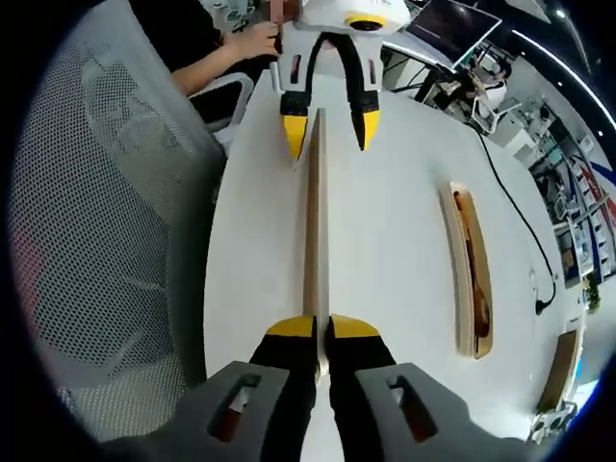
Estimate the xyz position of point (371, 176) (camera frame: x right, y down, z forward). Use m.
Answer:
(0.065, -0.060, 0.236)

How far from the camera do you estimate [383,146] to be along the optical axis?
268mm

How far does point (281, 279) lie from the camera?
16.5 cm

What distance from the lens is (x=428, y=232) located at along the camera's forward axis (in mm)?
219

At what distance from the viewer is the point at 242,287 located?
6.09 inches

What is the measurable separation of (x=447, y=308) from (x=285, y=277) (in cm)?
18.1

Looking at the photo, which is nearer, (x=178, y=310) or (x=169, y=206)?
(x=178, y=310)

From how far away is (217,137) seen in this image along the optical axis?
311mm

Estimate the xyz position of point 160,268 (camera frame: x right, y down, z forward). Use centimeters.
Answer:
(-17.1, 4.6, 17.1)

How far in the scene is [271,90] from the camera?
11.17 inches

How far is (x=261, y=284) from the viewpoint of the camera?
160mm

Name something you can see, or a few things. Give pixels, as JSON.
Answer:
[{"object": "case", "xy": [470, 270]}, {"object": "chair", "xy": [106, 184]}]

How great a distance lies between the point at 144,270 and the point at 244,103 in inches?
22.94

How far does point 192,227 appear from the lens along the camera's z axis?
0.755ft

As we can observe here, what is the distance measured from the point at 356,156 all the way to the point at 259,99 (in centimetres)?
18.0

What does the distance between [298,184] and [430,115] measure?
395 mm

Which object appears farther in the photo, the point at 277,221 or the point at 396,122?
the point at 396,122

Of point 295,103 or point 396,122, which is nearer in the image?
point 295,103
